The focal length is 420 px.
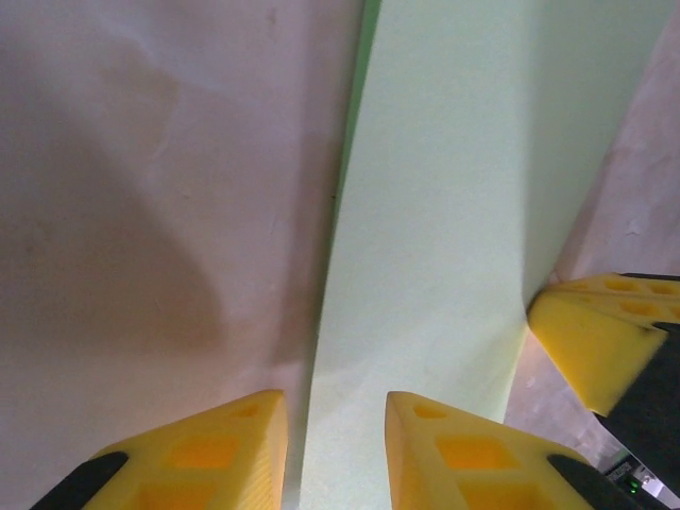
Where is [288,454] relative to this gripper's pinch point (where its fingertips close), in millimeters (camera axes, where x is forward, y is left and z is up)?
(17, 13, -18)

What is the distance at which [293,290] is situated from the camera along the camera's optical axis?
90 millimetres

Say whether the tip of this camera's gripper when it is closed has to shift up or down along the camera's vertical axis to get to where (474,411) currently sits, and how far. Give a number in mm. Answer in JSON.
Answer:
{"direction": "down", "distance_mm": 25}

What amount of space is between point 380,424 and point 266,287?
6.9 centimetres

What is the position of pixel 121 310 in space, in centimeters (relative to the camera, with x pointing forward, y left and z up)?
(7.1, 3.6, -0.9)

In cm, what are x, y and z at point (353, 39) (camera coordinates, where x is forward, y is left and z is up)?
(7.4, -0.4, 3.9)

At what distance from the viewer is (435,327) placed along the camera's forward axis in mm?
124

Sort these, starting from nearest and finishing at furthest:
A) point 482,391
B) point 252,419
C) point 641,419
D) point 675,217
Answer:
point 252,419
point 641,419
point 482,391
point 675,217

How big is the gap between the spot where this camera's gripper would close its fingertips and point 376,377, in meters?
0.027

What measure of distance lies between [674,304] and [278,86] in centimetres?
13.8

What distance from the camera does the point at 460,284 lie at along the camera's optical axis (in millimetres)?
122

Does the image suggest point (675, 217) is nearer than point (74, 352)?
No

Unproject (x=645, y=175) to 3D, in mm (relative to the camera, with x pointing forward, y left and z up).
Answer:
(161, -122, 32)

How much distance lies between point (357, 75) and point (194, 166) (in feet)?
0.112

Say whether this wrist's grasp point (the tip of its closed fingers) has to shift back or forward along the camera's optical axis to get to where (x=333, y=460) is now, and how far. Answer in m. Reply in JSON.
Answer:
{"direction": "forward", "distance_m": 0.030}

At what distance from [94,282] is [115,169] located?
0.019 metres

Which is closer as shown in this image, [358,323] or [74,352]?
[74,352]

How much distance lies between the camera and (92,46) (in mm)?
55

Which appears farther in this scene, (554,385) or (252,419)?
(554,385)

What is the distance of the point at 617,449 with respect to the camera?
33.3 cm

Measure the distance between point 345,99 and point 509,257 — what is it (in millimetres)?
80

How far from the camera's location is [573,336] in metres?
0.135

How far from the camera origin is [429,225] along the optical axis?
0.343 ft

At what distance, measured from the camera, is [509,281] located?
0.136 m

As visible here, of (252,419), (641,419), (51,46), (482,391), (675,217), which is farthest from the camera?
(675,217)

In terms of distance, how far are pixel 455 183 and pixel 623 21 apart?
0.227ft

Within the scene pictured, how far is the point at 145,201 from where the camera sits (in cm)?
6.6
